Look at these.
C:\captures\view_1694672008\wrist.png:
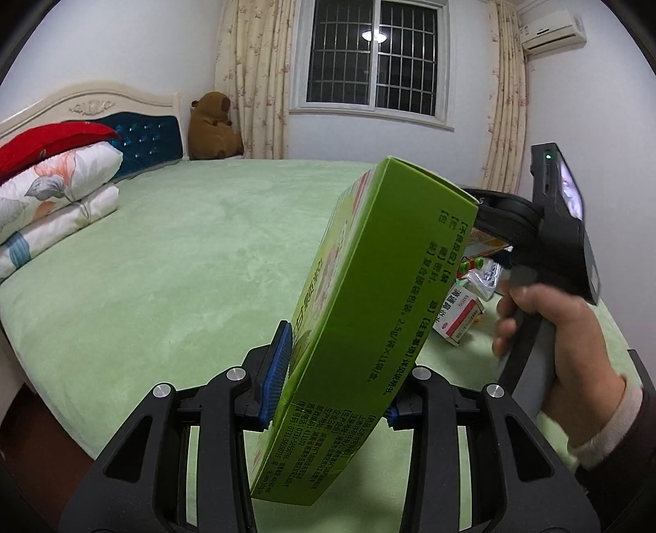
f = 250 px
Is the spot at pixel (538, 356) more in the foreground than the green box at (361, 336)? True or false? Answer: False.
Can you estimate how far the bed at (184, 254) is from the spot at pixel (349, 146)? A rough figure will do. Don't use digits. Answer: Two hundred eight centimetres.
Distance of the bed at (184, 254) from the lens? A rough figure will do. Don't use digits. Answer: Thirty-nine centimetres.
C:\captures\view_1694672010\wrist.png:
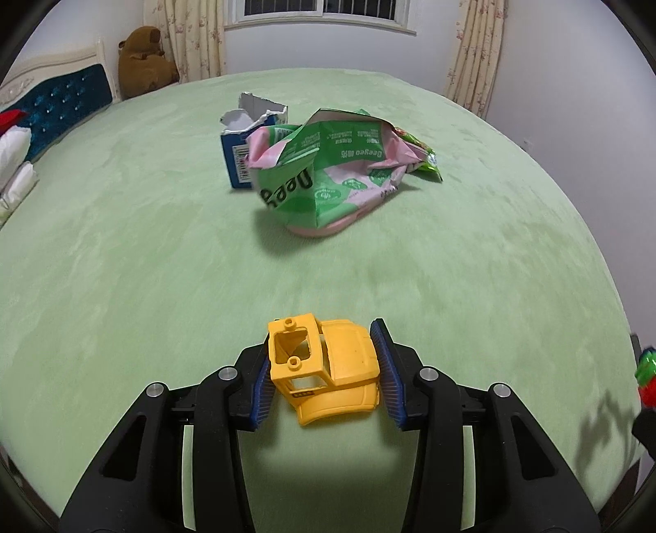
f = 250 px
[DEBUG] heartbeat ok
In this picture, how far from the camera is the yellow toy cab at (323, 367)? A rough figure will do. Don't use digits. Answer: Eight centimetres.
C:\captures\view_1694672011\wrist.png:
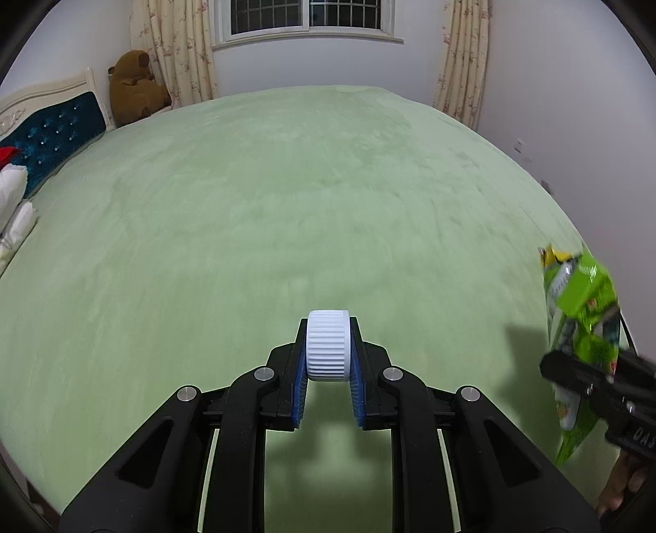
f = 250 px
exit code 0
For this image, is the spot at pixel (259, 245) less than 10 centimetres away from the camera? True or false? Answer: False.
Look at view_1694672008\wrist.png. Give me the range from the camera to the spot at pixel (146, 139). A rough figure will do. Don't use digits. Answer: One hundred twenty-one centimetres.
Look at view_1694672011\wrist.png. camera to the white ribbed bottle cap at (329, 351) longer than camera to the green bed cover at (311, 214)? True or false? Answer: False.
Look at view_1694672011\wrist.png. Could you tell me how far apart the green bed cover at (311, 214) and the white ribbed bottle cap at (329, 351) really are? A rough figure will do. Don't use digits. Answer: Twenty-three centimetres.
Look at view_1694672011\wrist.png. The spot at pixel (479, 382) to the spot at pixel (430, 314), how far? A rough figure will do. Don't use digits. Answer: Seven centimetres.
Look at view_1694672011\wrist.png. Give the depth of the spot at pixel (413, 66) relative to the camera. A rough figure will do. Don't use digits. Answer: One hundred fifty-three centimetres.
